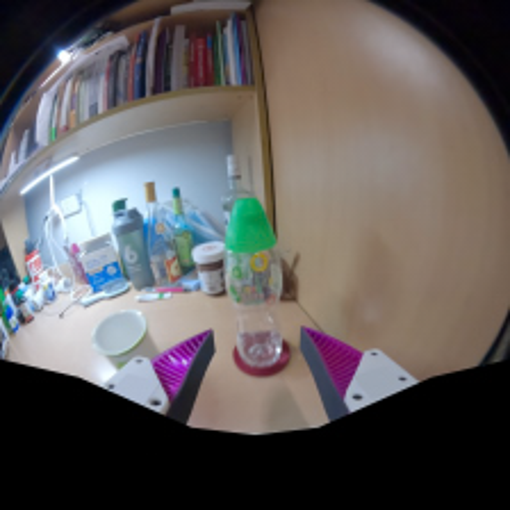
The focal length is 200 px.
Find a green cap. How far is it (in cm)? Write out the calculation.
Location: (249, 231)
Opposite edges: (250, 199), (250, 251)
Size in the image = 251 - 199 = 52 px
Actual size: about 5.1 cm
Depth = focal length * actual size / size in the image = 200 * 5.1 / 52 = 19.6 cm
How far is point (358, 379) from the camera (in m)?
0.072
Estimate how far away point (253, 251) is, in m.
0.187
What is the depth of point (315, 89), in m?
0.195
